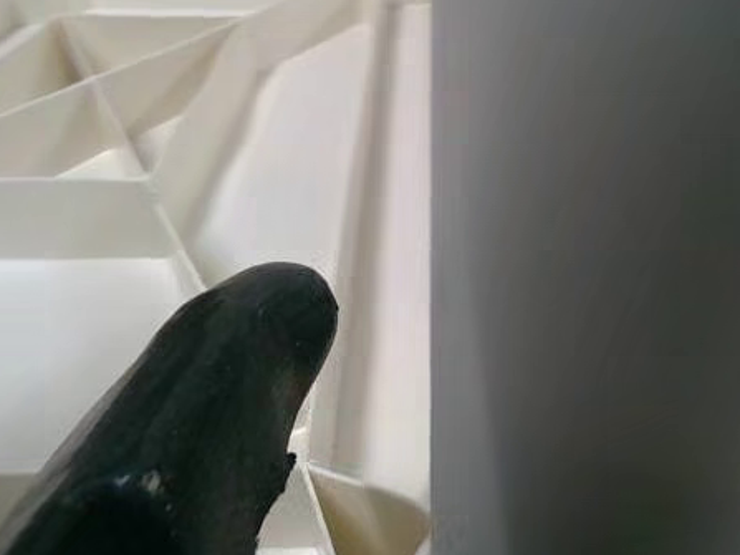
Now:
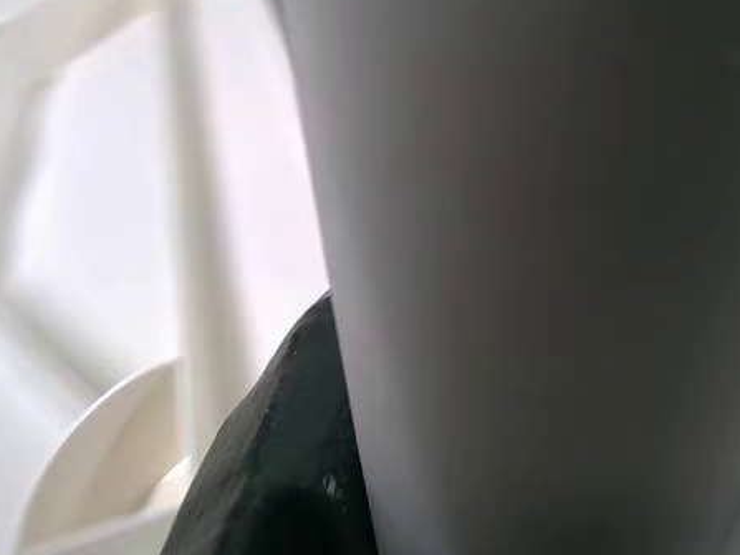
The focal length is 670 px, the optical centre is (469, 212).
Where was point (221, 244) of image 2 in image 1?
[373, 249]
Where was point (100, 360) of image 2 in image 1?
hidden
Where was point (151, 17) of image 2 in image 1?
[363, 30]
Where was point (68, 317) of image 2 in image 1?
hidden
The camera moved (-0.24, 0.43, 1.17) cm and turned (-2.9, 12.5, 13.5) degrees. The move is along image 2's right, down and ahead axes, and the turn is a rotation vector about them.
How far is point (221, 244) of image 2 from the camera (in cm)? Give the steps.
Same point in image 1: (373, 249)
Lens distortion: small
Corrected for the turn = (373, 249) rotated by (2.9, -12.5, -13.5) degrees = (226, 257)
Parallax in y = 257 - 244 = 13 px
Pixels from centre = 257 - 212 = 45 px
Depth = (focal length × move down - pixels from centre × move ahead) / parallax = (670 × 0.43 - 45 × 1.17) / 13 = (288.1 - 52.65) / 13 = 235.45 / 13 = 18.1 cm
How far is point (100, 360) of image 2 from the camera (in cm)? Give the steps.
Same point in image 1: hidden, so can't triangulate
Estimated depth ≈ 16.1 cm
